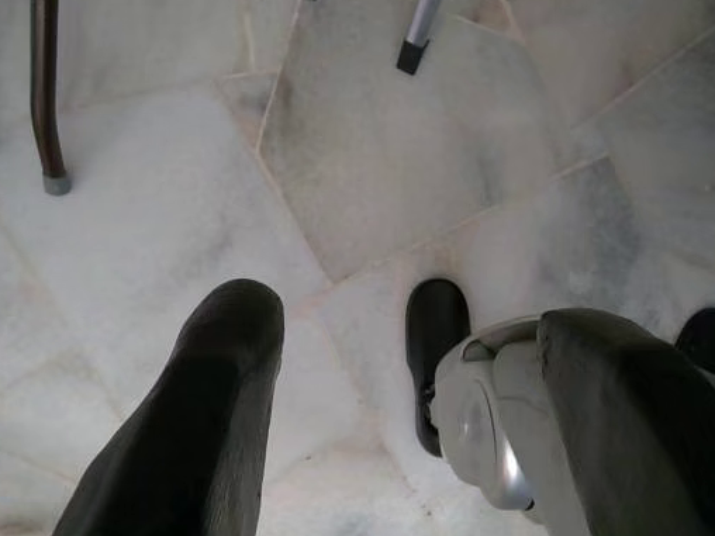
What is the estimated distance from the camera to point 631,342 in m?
0.078

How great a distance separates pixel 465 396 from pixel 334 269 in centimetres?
33.4

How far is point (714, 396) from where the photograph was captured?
67mm

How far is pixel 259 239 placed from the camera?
2.088ft

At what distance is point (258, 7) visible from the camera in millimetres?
630

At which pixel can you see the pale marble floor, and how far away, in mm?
(171,238), 640 mm

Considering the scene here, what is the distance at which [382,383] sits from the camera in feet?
2.075

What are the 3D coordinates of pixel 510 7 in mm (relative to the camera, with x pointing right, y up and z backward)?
(164, 280, -619)

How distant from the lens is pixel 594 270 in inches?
24.50

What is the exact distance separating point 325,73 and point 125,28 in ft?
0.734

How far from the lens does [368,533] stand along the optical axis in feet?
2.081

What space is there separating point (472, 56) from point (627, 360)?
1.984 ft

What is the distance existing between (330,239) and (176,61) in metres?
0.257

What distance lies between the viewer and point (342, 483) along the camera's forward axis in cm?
63.5

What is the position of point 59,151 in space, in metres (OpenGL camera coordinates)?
(-0.309, 0.121, -0.603)
